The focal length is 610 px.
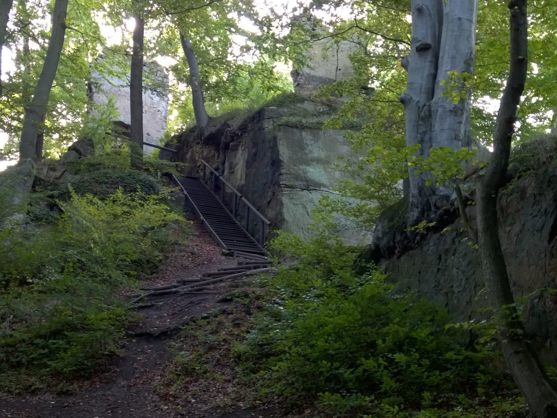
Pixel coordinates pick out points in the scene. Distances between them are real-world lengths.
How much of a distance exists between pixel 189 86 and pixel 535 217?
2418cm

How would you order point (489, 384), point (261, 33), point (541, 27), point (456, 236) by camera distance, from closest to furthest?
1. point (489, 384)
2. point (456, 236)
3. point (541, 27)
4. point (261, 33)

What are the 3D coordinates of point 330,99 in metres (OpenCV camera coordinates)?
(1.66, -3.55, 19.98)

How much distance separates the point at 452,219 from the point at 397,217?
140 cm

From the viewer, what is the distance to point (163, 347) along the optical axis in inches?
378

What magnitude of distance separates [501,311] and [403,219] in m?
4.31

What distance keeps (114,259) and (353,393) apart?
7264 millimetres

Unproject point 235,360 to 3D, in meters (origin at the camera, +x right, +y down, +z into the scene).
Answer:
(-0.62, 2.15, 8.57)

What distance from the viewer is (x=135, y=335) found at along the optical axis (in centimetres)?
1006

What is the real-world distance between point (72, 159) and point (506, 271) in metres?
17.0

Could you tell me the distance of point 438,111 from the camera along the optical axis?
28.6 ft

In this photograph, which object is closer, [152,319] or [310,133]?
[152,319]

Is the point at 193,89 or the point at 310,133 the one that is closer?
the point at 310,133

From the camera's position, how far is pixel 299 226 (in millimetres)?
17483

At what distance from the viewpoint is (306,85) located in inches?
904

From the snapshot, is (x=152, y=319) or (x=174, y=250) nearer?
(x=152, y=319)

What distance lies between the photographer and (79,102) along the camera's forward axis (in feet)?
71.3

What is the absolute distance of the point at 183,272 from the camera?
47.9 feet

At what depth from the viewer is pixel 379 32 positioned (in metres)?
13.1

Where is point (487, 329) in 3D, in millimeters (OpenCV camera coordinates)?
(1752, 1015, 5276)

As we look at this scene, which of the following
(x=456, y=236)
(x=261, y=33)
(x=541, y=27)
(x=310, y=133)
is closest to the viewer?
(x=456, y=236)

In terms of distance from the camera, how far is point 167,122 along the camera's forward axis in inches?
1435

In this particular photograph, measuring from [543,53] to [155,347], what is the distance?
6855 mm
